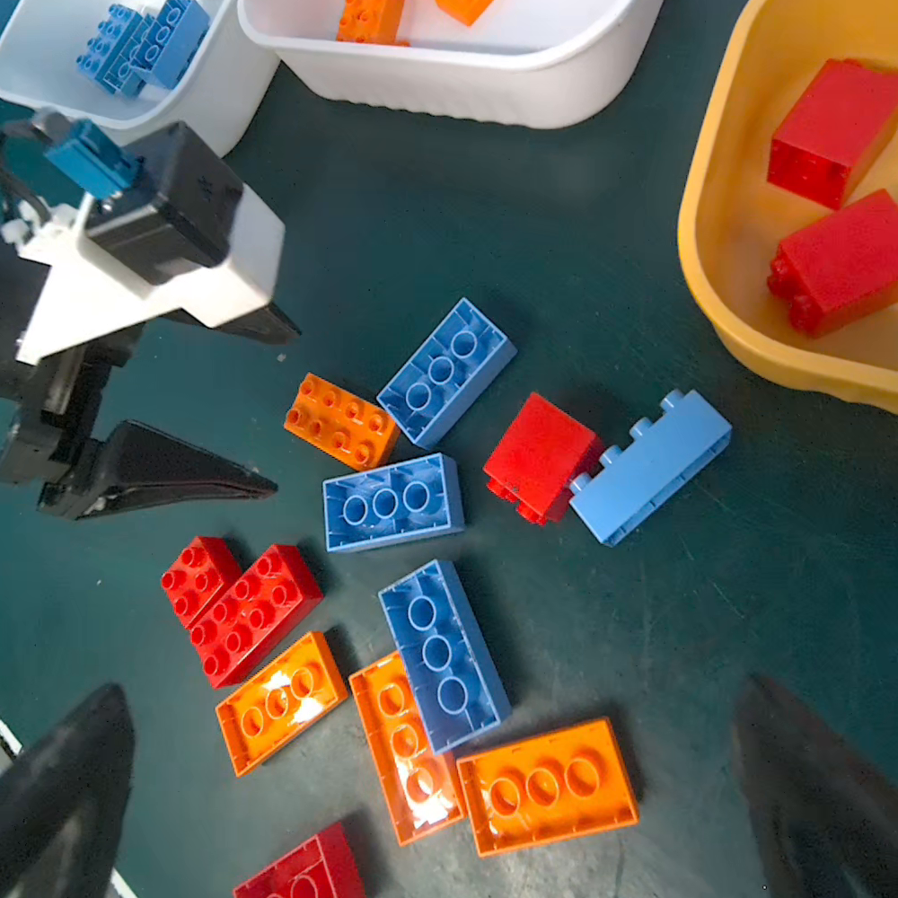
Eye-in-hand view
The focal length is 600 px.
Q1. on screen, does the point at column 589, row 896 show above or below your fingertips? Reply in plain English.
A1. In the picture, the point at column 589, row 896 is below the fingertips.

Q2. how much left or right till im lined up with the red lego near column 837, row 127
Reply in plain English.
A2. Seen from the wrist camera, the red lego near column 837, row 127 is offset from the fingertips by 16.9 cm right.

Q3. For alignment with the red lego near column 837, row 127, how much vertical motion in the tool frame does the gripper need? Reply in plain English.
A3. The TCP, moving up or down in the tool frame to center on the red lego near column 837, row 127, needs to go 6.7 cm up.

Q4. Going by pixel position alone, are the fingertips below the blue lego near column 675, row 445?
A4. Yes.

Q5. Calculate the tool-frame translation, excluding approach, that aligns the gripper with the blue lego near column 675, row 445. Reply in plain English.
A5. To line the gripper up with the blue lego near column 675, row 445 in its own frame, it should move 10.1 cm right and 3.5 cm down.

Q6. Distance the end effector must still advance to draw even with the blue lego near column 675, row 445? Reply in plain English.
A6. The remaining forward travel before the fingers are even with the blue lego near column 675, row 445 is 13.9 cm.

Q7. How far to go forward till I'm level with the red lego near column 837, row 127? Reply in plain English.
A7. For the fingertips to be even with the red lego near column 837, row 127, the arm must advance 20.0 cm.

